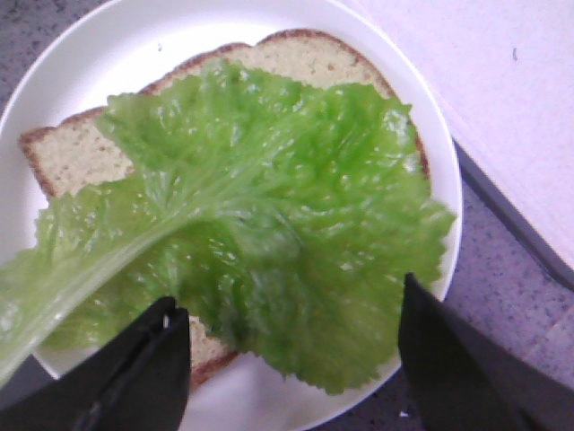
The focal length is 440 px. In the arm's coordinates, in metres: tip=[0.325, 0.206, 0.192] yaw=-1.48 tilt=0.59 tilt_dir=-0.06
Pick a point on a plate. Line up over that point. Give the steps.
Plate: at (128, 42)
Going straight down, the gripper lands at: (287, 322)
Offset right in the picture ~ -0.064 m
Offset up in the picture ~ 0.117 m
Picture right, in the arm's axes = (cos(yaw), sin(yaw)) = (cos(-1.48), sin(-1.48)) = (0.091, -0.996)
Picture up, in the arm's axes = (-sin(yaw), cos(yaw)) = (0.996, 0.091)
Move = offset right * picture right + offset up * picture up = -0.064 * (0.091, -0.996) + 0.117 * (0.996, 0.091) = (0.111, 0.074) m
New position = tip + move = (0.325, 0.206) + (0.111, 0.074) = (0.436, 0.280) m
Length of the move = sqrt(0.111**2 + 0.074**2) = 0.133 m
Lined up before moving (within 0.02 m)? 0.133 >= 0.02, so no
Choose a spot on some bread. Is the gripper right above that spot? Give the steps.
Bread: at (70, 156)
Going straight down, the gripper lands at: (287, 322)
Offset right in the picture ~ -0.081 m
Offset up in the picture ~ 0.063 m
Picture right, in the arm's axes = (cos(yaw), sin(yaw)) = (cos(-1.48), sin(-1.48)) = (0.091, -0.996)
Picture up, in the arm's axes = (-sin(yaw), cos(yaw)) = (0.996, 0.091)
Move = offset right * picture right + offset up * picture up = -0.081 * (0.091, -0.996) + 0.063 * (0.996, 0.091) = (0.055, 0.086) m
New position = tip + move = (0.325, 0.206) + (0.055, 0.086) = (0.380, 0.292) m
Length of the move = sqrt(0.055**2 + 0.086**2) = 0.102 m
Lined up (within 0.02 m)? 0.102 >= 0.02, so no
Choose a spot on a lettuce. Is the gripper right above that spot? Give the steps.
Lettuce: at (275, 206)
Going straight down, the gripper lands at: (287, 322)
Offset right in the picture ~ -0.004 m
Offset up in the picture ~ 0.038 m
Picture right, in the arm's axes = (cos(yaw), sin(yaw)) = (cos(-1.48), sin(-1.48)) = (0.091, -0.996)
Picture up, in the arm's axes = (-sin(yaw), cos(yaw)) = (0.996, 0.091)
Move = offset right * picture right + offset up * picture up = -0.004 * (0.091, -0.996) + 0.038 * (0.996, 0.091) = (0.037, 0.007) m
New position = tip + move = (0.325, 0.206) + (0.037, 0.007) = (0.362, 0.213) m
Length of the move = sqrt(0.037**2 + 0.007**2) = 0.038 m
Lined up (within 0.02 m)? 0.038 >= 0.02, so no
